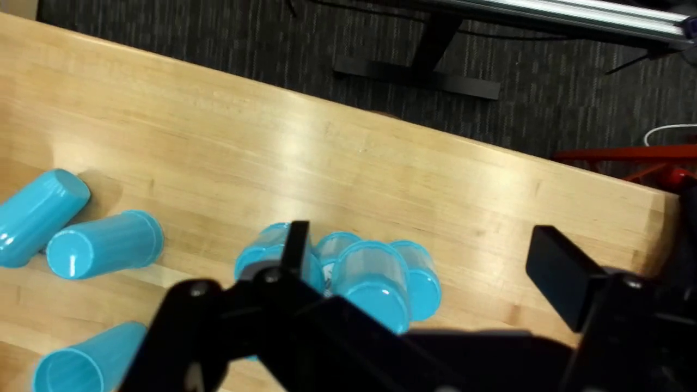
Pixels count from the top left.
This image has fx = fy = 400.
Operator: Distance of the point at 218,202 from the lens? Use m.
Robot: 0.52 m
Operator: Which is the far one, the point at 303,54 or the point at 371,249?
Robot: the point at 303,54
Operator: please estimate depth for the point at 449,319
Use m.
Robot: 0.50 m
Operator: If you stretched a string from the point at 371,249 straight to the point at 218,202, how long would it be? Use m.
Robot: 0.25 m
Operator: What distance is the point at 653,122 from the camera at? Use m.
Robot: 1.46 m
